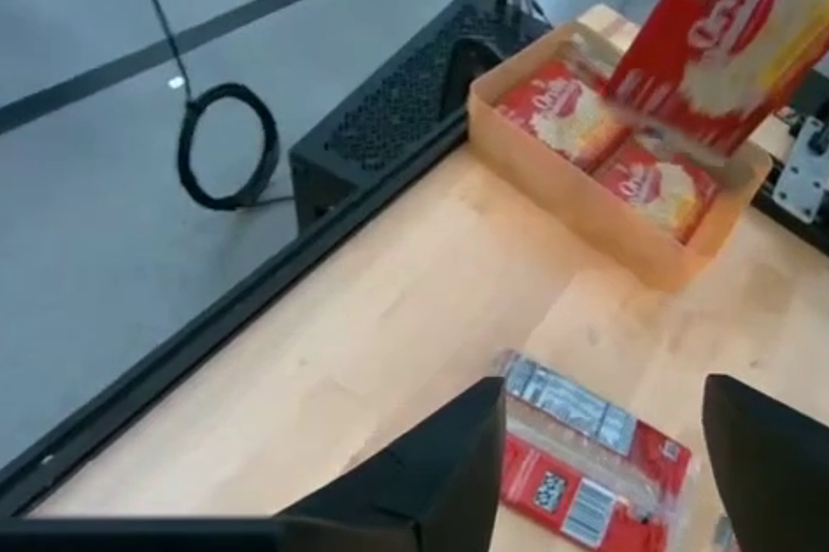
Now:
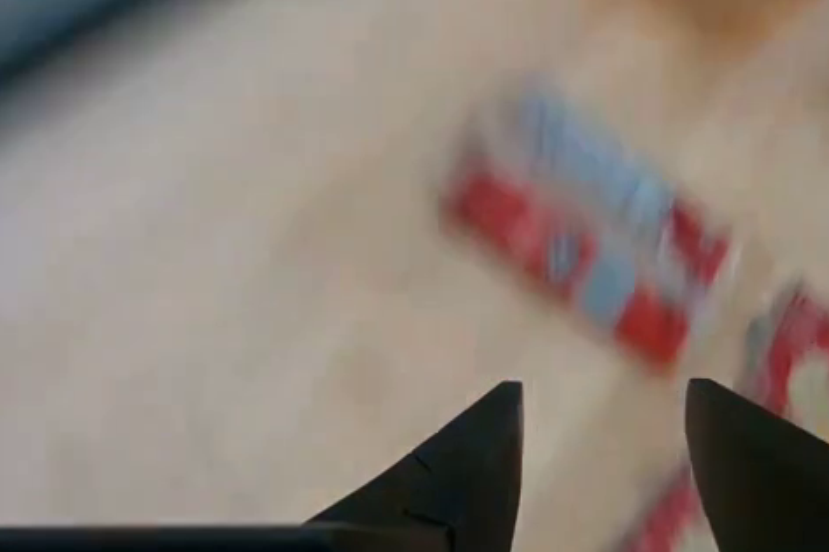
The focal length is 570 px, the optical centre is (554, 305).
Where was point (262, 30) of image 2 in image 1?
[299, 336]
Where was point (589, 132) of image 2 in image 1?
[562, 377]
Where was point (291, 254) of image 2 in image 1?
hidden
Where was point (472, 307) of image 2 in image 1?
hidden
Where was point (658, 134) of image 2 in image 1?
[617, 367]
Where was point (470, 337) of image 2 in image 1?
out of view
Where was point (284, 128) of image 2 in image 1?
[318, 413]
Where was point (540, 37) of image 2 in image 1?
[514, 305]
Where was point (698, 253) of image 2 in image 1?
[665, 466]
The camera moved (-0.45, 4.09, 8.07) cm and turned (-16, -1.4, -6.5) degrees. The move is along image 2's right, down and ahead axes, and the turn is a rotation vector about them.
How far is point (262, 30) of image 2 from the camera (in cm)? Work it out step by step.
Match in image 1: (299, 336)
Lens distortion: small
Corrected for the turn = (299, 336) rotated by (16, 1.4, 6.5) degrees = (315, 146)
Shift in y = 146 - 30 = 116 px
Pixels from centre = 146 - 305 = -159 px
Depth = (focal length · move down - pixels from centre · move ahead) / shift = (570 · 4.09 - (-159) · 8.07) / 116 = (2331.3 - (-1283.13)) / 116 = 3614.43 / 116 = 31.2 cm
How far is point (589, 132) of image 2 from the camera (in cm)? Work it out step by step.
Match in image 1: (562, 377)
Lens distortion: small
Corrected for the turn = (562, 377) rotated by (16, 1.4, 6.5) degrees = (577, 218)
Shift in y = 218 - 132 = 86 px
Pixels from centre = 218 - 305 = -87 px
Depth = (focal length · move down - pixels from centre · move ahead) / shift = (570 · 4.09 - (-87) · 8.07) / 86 = (2331.3 - (-702.09)) / 86 = 3033.39 / 86 = 35.3 cm
